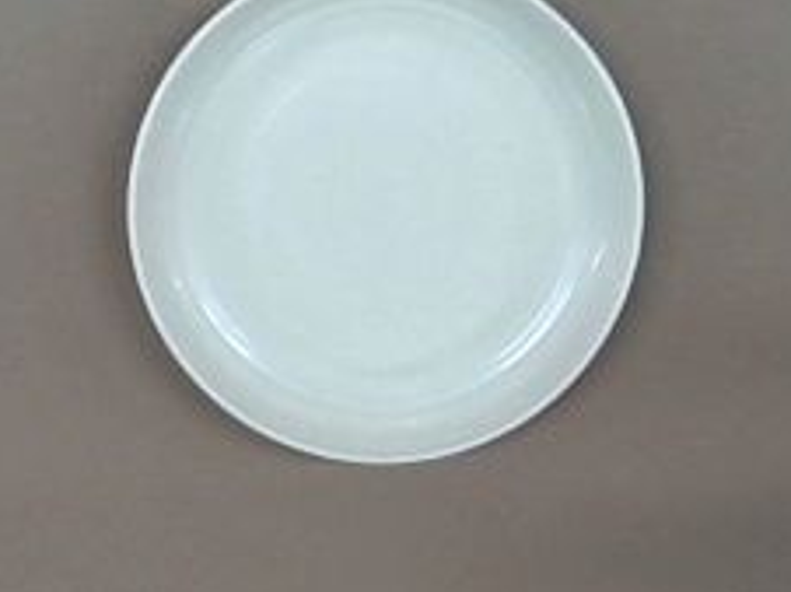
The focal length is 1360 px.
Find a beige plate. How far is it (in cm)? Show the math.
Location: (386, 204)
Opposite edges: (127, 206), (645, 206)
Apparent span = 645 - 127 = 518 px
Physical span ≈ 20.0 cm
Distance from the camera = focal length · physical span / apparent span = 1360 · 20.0 / 518 = 52.5 cm
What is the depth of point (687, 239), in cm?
54.8
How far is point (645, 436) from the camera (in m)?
0.569
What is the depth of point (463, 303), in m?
0.551
